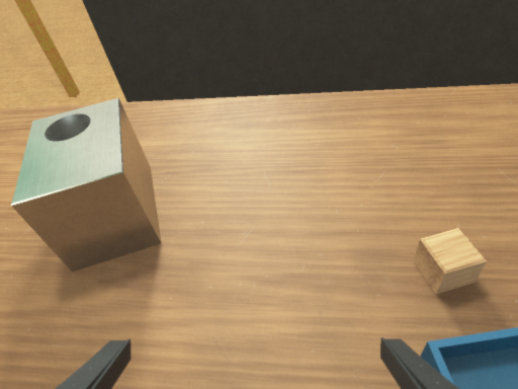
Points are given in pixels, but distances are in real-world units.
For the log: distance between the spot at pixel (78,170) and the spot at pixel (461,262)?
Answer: 210mm
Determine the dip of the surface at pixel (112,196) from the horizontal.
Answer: 90 deg
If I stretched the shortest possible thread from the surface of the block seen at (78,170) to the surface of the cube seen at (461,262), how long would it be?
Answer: 160mm
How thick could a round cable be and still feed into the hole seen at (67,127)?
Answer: 30mm
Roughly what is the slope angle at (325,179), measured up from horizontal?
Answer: 0 deg
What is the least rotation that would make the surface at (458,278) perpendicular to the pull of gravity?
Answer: 90 deg
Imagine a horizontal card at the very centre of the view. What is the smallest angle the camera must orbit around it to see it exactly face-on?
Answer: 44 deg
